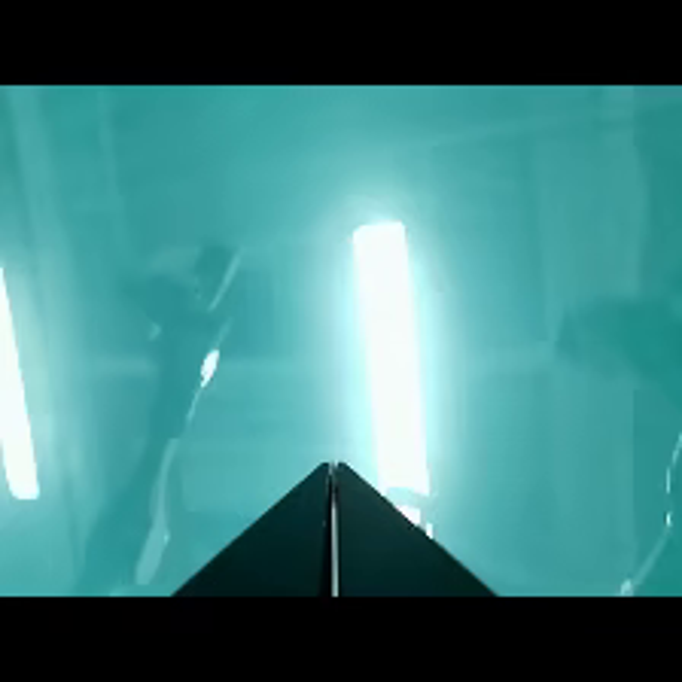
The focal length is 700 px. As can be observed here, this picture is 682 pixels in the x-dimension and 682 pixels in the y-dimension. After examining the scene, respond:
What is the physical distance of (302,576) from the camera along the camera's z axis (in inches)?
4.49

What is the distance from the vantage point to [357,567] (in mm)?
119

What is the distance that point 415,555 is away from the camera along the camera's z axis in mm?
115

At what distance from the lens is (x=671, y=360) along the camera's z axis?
287 millimetres

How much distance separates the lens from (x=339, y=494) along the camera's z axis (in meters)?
0.145

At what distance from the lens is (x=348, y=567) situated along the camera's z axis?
4.74 inches

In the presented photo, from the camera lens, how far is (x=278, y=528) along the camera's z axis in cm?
12.8
